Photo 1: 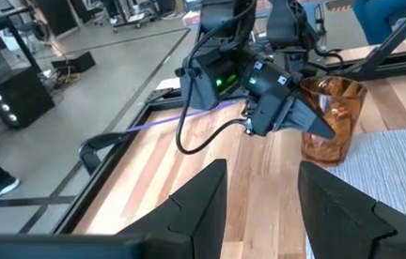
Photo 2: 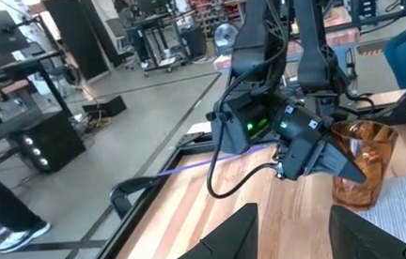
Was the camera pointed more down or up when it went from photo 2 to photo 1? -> down
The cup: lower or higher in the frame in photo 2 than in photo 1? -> lower
